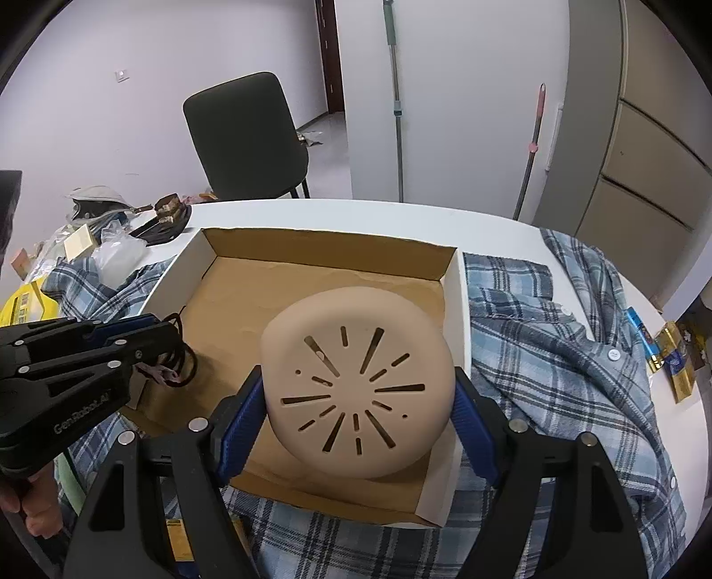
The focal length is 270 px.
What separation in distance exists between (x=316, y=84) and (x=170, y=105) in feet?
7.778

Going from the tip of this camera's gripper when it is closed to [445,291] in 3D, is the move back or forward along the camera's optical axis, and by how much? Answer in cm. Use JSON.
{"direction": "forward", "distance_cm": 8.0}

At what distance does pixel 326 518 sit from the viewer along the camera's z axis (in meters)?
0.123

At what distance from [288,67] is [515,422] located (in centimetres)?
343.6

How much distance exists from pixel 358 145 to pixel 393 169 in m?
0.205

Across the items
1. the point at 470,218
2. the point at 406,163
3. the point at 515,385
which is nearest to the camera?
the point at 515,385

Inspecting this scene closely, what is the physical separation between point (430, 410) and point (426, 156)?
4.085 feet

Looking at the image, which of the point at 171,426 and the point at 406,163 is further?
the point at 406,163

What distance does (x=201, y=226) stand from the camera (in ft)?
1.090

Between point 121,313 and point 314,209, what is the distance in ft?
0.840

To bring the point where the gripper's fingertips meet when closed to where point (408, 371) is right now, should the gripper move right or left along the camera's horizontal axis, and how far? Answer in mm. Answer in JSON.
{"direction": "right", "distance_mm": 18}

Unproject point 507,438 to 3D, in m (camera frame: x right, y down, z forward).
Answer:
(0.047, 0.043, 0.066)

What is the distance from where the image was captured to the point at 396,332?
0.096 m

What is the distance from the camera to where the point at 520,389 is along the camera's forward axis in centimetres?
15.0

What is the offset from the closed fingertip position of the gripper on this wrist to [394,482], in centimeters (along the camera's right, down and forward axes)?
(2.2, 7.2, 0.4)

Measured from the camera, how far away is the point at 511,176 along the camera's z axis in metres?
1.006

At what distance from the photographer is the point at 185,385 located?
7.00 inches

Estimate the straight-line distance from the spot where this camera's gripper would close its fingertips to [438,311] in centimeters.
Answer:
10.2

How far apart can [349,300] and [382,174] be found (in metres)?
1.303

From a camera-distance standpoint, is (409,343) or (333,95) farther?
(333,95)

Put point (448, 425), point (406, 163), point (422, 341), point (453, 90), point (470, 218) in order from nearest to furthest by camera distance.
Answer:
point (422, 341) → point (448, 425) → point (470, 218) → point (453, 90) → point (406, 163)

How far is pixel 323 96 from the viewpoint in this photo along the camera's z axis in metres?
3.096

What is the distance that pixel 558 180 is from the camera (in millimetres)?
794

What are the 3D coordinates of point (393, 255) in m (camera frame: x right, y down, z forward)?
(0.030, -0.033, 0.212)

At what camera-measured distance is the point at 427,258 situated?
20.7cm

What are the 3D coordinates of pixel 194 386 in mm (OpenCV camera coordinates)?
(-124, 69, 177)

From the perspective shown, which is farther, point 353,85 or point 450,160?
point 450,160
